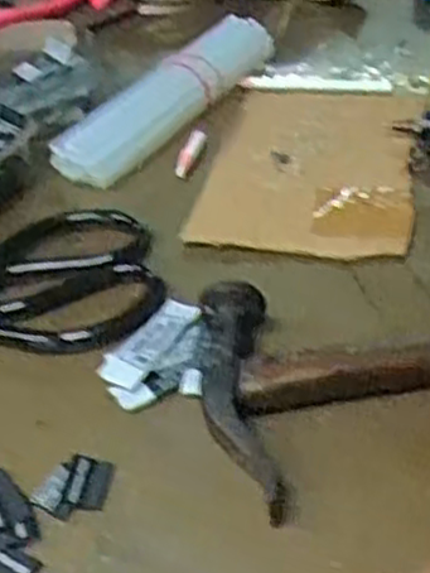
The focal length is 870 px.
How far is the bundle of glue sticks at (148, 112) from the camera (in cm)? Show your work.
Opposite edges: (63, 177), (266, 30)
Actual size ≈ 16.9 cm
Apparent size = √((266 − 63)² + (177 − 30)²) = 251 px
Distance from the camera = focal length × actual size / apparent size = 870 × 16.9 / 251 = 58.6 cm
